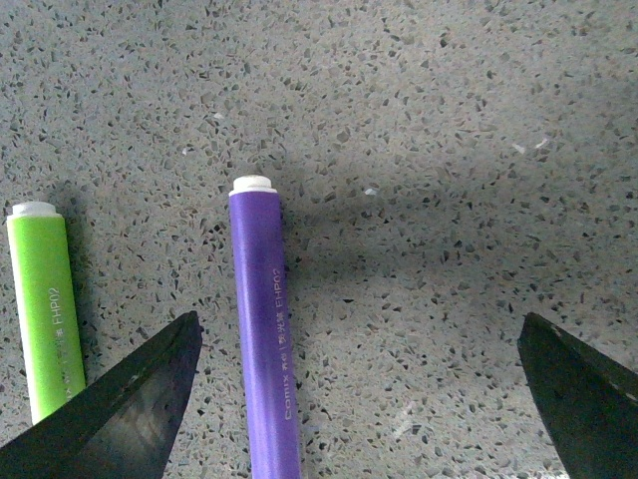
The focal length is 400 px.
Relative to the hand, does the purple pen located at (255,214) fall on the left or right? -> left
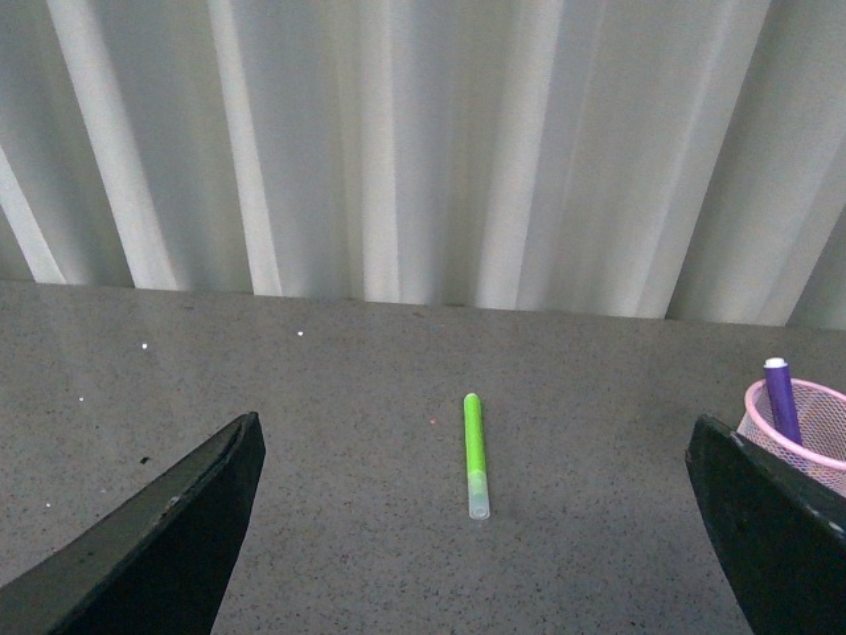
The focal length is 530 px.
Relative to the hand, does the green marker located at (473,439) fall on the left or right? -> right
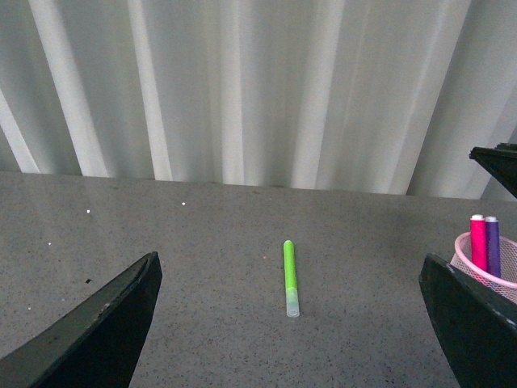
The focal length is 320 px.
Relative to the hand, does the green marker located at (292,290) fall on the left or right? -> right
